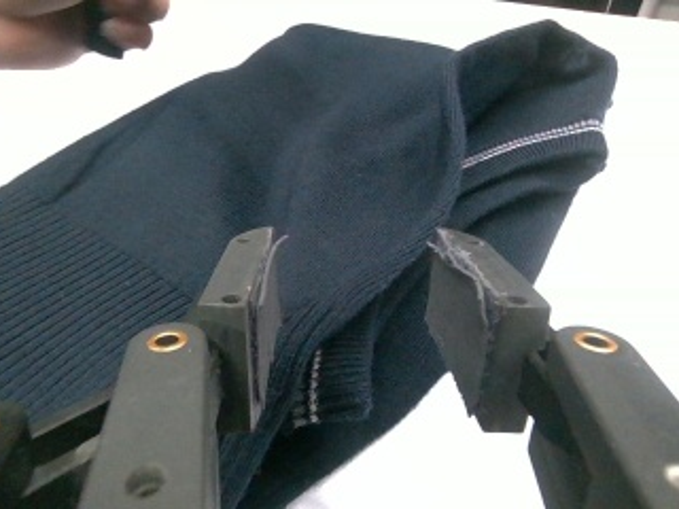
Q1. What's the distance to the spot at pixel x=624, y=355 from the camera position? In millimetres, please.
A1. ~67 mm

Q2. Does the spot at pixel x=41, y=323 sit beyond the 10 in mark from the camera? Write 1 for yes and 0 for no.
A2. 0

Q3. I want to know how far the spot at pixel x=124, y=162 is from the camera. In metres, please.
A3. ~0.235 m

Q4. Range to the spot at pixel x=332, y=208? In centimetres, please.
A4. ~21.7 cm

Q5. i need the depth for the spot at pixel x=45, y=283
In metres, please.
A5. ~0.178 m

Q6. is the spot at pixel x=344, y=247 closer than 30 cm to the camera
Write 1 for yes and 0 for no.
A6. 1

